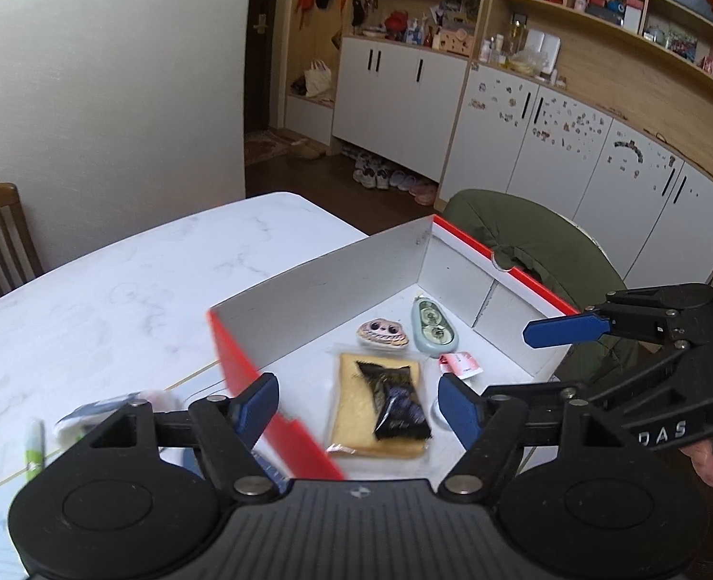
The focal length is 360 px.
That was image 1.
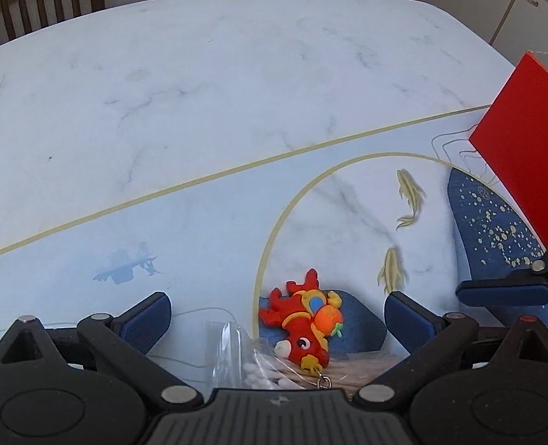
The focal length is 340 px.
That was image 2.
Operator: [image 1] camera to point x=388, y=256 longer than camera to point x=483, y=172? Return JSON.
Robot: {"result": false}
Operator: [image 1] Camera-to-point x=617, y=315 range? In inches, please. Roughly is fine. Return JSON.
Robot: {"result_in": 7}
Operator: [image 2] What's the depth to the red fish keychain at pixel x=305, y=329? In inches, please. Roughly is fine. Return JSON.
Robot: {"result_in": 6}
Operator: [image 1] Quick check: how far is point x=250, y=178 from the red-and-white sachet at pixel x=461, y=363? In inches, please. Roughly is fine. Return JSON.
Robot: {"result_in": 88}
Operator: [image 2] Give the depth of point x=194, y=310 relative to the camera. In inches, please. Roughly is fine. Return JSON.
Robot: {"result_in": 6}
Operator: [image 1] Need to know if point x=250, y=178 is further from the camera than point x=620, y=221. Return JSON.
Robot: {"result": true}
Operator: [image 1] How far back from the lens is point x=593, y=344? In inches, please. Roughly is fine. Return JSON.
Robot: {"result_in": 20}
